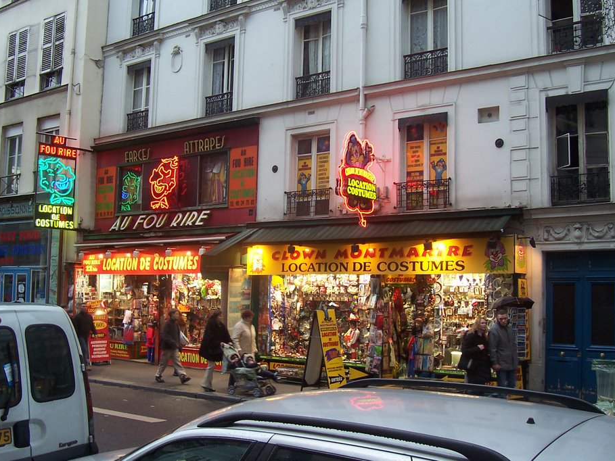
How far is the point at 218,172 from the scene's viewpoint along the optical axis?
17.0m

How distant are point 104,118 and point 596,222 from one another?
603 inches

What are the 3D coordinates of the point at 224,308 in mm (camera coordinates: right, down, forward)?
(-2206, 2090, 16005)

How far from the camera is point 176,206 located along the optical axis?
57.7 feet

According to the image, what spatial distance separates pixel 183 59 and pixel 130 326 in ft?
26.8

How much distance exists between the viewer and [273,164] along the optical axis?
51.1ft

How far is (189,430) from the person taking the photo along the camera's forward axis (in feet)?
8.94

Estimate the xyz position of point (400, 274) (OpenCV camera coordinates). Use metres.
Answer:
(2.05, 0.96, 13.17)

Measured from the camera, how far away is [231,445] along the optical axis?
8.42 ft

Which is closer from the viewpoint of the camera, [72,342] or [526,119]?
[72,342]

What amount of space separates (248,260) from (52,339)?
9680 millimetres

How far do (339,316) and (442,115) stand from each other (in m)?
5.24

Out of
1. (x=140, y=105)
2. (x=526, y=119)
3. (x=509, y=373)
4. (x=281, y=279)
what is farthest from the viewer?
(x=140, y=105)

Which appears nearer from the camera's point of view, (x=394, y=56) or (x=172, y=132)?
(x=394, y=56)

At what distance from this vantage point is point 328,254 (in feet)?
46.5

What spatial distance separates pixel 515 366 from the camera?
10259 mm

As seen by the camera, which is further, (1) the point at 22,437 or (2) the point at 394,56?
(2) the point at 394,56

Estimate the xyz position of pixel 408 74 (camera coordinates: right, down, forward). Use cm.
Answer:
(235, -363, 1388)

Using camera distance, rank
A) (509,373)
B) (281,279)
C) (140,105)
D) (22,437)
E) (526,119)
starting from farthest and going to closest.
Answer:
(140,105), (281,279), (526,119), (509,373), (22,437)

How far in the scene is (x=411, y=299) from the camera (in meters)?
13.4

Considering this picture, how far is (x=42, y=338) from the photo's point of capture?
539cm

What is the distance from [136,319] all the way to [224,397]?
7.13 m

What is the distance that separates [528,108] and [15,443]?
1092 centimetres
